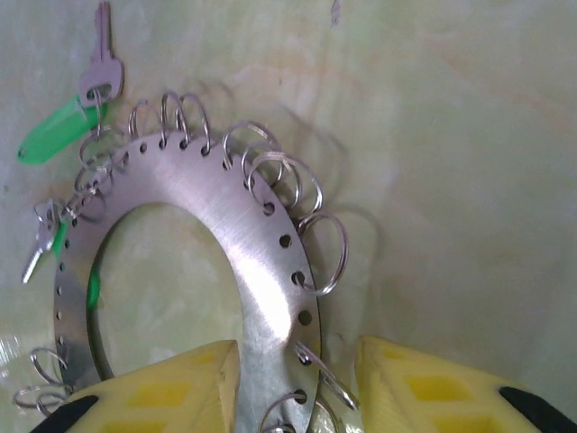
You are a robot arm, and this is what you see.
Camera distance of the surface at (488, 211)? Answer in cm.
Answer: 8.3 centimeters
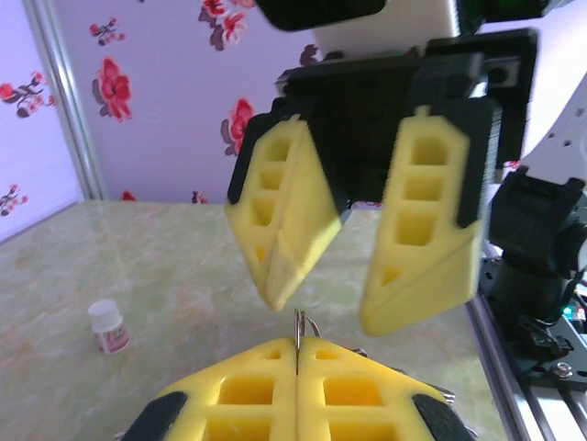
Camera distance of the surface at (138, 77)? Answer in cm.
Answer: 69.7 centimeters
